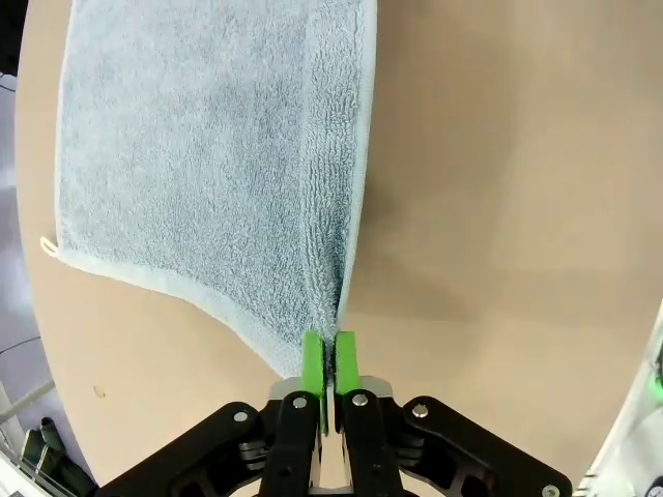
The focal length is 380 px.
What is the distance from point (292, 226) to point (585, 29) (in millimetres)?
228

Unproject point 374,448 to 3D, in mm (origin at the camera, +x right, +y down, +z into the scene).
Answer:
(11, 48, 84)

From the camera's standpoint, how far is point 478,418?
0.796 ft

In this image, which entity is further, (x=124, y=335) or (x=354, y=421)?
(x=124, y=335)

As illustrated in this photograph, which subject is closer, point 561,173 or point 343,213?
point 343,213

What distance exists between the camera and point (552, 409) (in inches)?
8.93

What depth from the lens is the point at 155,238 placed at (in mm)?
267

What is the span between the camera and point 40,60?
0.850 ft

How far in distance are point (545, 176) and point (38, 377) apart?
116.27 inches

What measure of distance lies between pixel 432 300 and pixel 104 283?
0.278 metres

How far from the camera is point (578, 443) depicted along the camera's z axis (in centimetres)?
22.8

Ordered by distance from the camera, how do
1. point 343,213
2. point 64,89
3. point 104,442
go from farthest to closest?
point 104,442 > point 64,89 > point 343,213

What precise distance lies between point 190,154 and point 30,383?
9.836 feet

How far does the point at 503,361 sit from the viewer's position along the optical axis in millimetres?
227

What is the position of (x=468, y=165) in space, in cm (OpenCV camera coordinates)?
(8.0, -5.2, 20.2)

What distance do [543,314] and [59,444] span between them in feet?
10.271

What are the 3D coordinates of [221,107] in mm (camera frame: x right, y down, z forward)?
(-72, -98, 228)

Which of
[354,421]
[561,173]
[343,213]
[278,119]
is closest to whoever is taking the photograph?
[354,421]

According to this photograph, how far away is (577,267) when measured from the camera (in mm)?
200

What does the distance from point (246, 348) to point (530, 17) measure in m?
0.298

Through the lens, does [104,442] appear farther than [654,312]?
Yes

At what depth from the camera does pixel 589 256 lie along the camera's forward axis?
0.643 feet

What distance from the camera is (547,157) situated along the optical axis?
18.9 cm
